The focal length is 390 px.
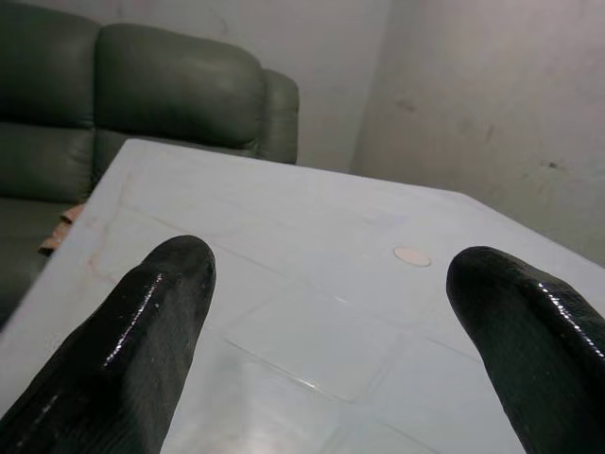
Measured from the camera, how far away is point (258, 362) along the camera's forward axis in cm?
27.4

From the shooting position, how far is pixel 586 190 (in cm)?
84.0

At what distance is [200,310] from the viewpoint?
91 mm

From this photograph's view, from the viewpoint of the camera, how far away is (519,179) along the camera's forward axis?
97.8 centimetres

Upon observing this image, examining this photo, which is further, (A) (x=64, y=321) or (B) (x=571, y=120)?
(B) (x=571, y=120)

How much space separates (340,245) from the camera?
1.615ft

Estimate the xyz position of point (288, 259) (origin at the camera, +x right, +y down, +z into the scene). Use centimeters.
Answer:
(-2.2, 3.8, 42.7)

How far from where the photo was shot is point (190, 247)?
9.3 cm

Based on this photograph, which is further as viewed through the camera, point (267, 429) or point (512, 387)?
point (267, 429)

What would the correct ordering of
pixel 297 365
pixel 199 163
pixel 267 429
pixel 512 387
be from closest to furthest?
pixel 512 387 → pixel 267 429 → pixel 297 365 → pixel 199 163

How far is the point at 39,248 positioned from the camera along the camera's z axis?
84.1 cm

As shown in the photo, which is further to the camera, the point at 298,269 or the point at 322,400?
the point at 298,269

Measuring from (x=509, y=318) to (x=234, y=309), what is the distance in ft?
0.89

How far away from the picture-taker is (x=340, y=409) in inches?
9.89

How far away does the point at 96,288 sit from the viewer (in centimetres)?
30.8

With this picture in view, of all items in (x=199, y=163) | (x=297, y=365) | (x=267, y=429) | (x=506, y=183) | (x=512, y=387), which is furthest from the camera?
(x=506, y=183)

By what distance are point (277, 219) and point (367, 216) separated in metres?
0.18

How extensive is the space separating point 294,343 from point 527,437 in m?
0.24

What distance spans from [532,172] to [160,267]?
1051mm

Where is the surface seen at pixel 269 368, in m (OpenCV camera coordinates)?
(-0.027, 0.101, 0.271)

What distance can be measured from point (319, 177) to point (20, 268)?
655 millimetres

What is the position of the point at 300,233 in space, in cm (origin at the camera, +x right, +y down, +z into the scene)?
(-1.1, 1.1, 49.9)
